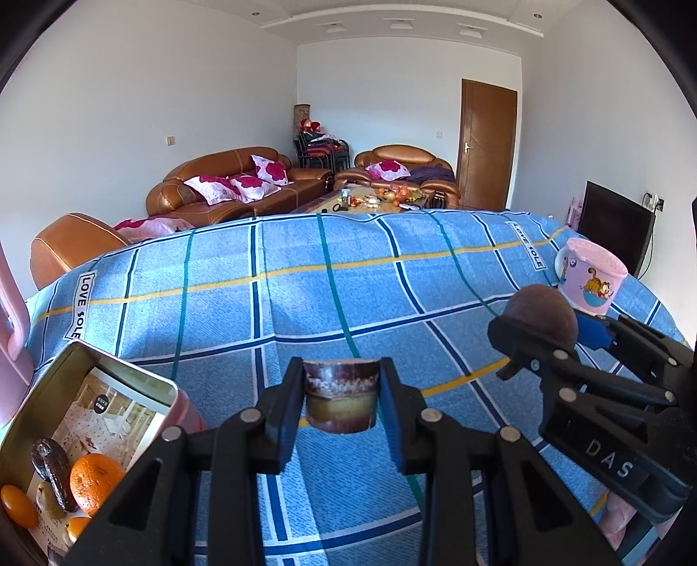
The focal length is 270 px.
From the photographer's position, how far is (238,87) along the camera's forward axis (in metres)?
2.277

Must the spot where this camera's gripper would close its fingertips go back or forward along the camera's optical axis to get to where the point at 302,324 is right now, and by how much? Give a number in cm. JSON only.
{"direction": "forward", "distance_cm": 10.4}

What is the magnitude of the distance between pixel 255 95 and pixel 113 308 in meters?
3.644

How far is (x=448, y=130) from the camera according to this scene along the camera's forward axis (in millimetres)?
3115

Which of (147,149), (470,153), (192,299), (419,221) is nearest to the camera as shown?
(192,299)

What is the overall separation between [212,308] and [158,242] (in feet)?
0.414

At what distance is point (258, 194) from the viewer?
214.2cm

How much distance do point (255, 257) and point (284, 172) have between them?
294.1 cm

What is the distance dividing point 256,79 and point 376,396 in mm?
3914

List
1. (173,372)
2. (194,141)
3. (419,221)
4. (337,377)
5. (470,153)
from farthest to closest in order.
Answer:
(470,153) > (194,141) > (419,221) > (173,372) > (337,377)

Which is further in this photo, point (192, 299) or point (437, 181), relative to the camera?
point (437, 181)

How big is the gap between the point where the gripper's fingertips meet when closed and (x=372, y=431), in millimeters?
58

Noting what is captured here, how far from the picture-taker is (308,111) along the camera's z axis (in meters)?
3.503

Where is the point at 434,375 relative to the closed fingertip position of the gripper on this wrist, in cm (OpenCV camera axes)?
(7.1, 2.5, 5.7)

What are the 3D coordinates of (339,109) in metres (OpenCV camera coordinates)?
(-0.030, -2.917, 3.367)

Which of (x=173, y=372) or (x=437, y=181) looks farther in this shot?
(x=437, y=181)

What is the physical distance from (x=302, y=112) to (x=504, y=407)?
4.560 m

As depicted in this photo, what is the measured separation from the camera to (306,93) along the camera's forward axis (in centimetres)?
333.6

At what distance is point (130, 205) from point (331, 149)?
8.679 feet

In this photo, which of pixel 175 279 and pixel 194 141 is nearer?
pixel 175 279

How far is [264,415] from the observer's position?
7.8 centimetres

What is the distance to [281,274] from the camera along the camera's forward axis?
26.2 cm

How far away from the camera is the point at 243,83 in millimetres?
2323

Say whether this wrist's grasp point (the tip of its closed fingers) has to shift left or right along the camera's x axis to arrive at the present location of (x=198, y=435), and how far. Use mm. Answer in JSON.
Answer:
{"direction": "left", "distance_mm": 47}

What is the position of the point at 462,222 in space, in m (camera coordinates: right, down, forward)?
(0.169, -0.105, 0.332)

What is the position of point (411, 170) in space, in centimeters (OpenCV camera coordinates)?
(89.7, -161.8, 304.0)

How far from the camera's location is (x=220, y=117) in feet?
7.360
